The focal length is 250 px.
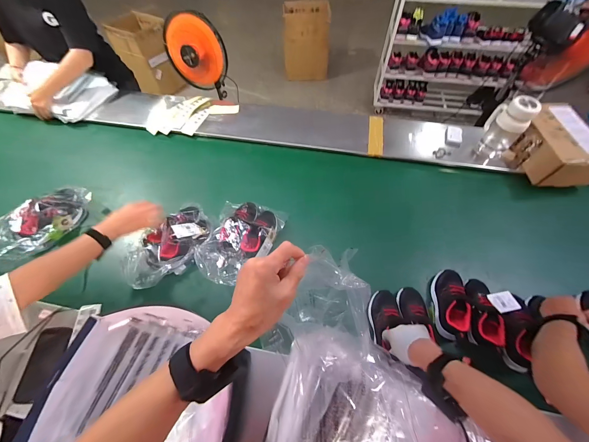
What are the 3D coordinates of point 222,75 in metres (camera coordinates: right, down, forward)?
(-0.360, -0.727, 1.260)

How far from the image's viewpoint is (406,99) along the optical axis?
2.019 meters

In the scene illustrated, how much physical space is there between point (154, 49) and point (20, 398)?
2.279m

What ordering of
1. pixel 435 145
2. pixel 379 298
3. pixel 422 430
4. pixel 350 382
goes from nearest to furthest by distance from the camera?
1. pixel 422 430
2. pixel 350 382
3. pixel 379 298
4. pixel 435 145

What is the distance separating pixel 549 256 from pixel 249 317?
1.536 meters

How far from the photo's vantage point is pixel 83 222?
2.905ft

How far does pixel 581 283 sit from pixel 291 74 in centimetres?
245.6

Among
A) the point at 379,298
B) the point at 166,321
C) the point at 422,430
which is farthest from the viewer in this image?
the point at 379,298

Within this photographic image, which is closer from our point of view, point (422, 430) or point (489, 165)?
point (422, 430)

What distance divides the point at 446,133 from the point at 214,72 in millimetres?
1096

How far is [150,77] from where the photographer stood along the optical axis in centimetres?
199.1

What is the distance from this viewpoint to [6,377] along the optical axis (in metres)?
0.611

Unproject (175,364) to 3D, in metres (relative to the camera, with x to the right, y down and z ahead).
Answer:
(-0.129, 0.157, 0.276)

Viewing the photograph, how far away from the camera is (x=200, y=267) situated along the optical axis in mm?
702

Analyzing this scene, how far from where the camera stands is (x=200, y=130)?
1142 millimetres

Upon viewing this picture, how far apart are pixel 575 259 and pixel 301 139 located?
1.295 m

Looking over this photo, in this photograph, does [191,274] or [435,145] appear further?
[435,145]

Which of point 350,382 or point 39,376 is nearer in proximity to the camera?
point 350,382

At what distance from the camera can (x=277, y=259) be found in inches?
11.93

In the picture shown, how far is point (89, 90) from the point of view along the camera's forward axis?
3.800 feet

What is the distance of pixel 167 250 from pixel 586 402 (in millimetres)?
910

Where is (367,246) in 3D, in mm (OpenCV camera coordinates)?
(333, 116, 1151)

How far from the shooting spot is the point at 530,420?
315 mm
